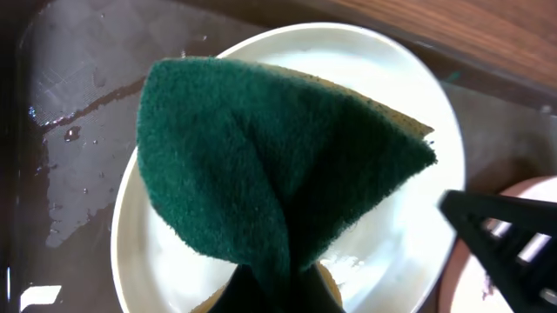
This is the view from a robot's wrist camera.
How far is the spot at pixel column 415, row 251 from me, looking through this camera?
18.5 cm.
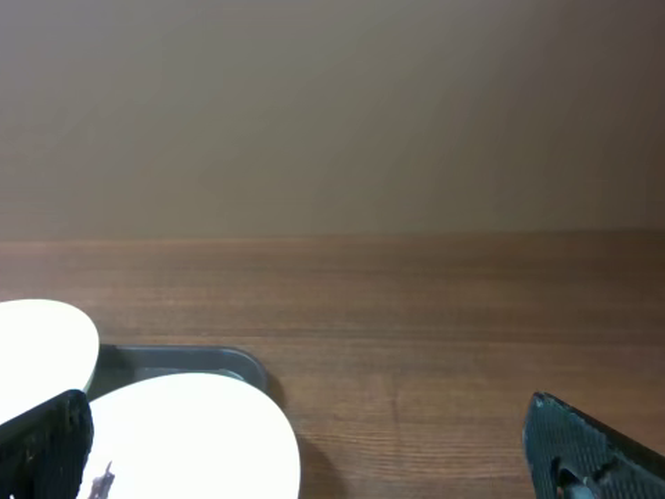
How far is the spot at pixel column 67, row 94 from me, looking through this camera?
53.2 cm.
